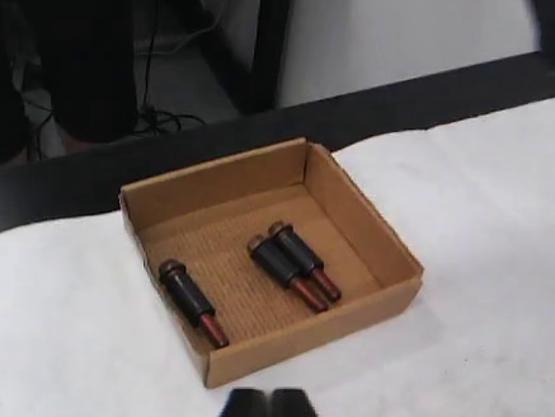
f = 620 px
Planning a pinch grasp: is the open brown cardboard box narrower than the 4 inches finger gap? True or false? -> false
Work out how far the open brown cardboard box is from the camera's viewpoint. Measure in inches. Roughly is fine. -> 15 inches
